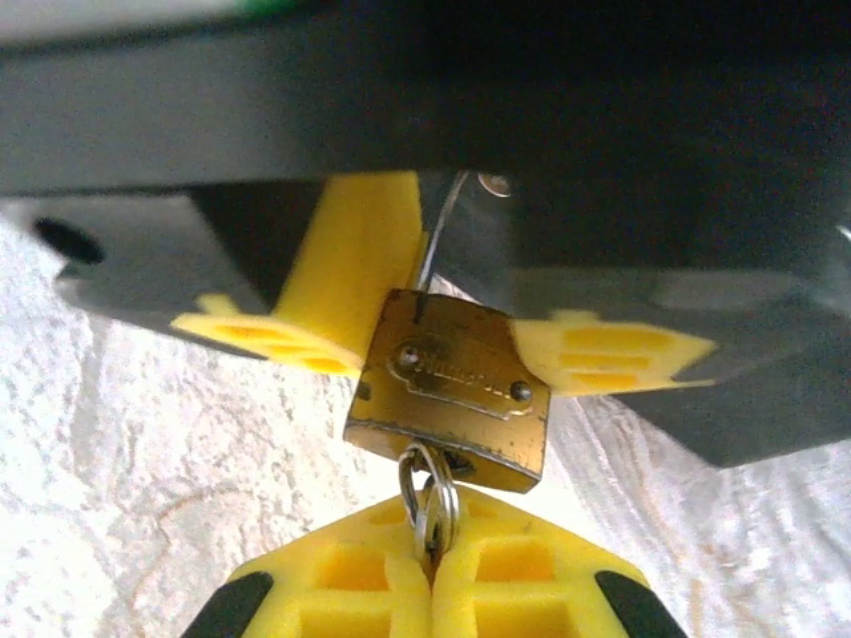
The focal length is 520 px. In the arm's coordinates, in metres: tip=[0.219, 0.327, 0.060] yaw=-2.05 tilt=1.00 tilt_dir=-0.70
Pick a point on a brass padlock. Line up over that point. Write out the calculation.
Brass padlock: pixel (447, 384)
Spot straight below the gripper: (433, 516)
Gap right in the picture: about -0.006 m (as if seen from straight overhead; perspective puts the point's pixel right of the landing spot)
Gap up in the picture: about 0.015 m
Picture right, in the arm's axes = (cos(yaw), sin(yaw)) = (cos(-2.05), sin(-2.05)) = (-0.461, -0.887)
Picture up, in the arm's axes = (-sin(yaw), cos(yaw)) = (0.887, -0.461)
Move = gap right * picture right + gap up * picture up = -0.006 * (-0.461, -0.887) + 0.015 * (0.887, -0.461) = (0.016, -0.002) m
New position = tip + move = (0.219, 0.327) + (0.016, -0.002) = (0.235, 0.325) m
Length of the move = sqrt(0.016^2 + (-0.002)^2) = 0.016 m
Lined up before the move (within 0.02 m)? 0.016 < 0.02, so yes
